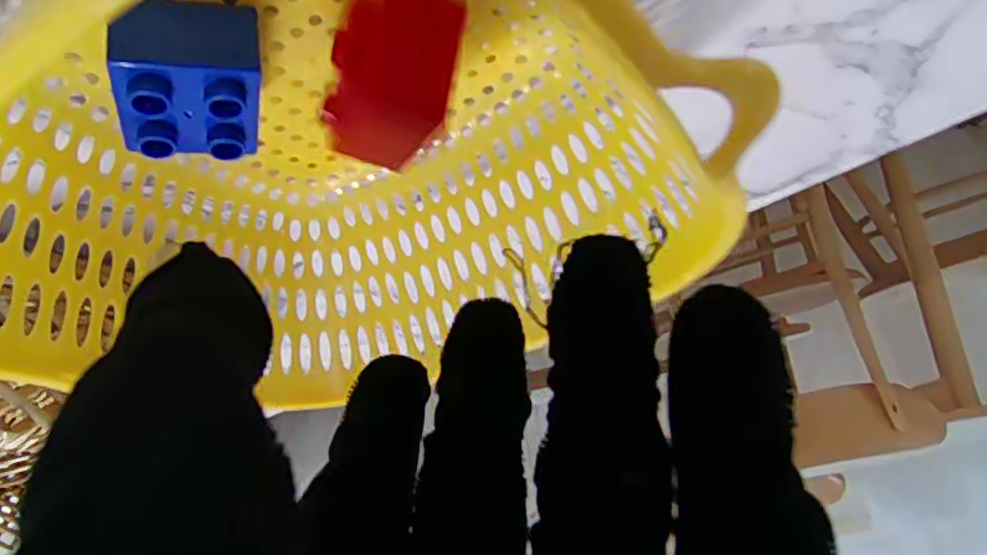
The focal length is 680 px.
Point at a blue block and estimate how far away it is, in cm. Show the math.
Pixel: (183, 42)
Edge pixels: (109, 76), (259, 81)
Size in the image = √((259 - 109)² + (81 - 76)²) = 150 px
Actual size ≈ 3.0 cm
Depth = focal length · actual size / size in the image = 680 · 3.0 / 150 = 13.6 cm
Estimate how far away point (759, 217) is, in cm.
59.5
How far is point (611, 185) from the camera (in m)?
0.19
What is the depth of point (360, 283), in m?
0.23
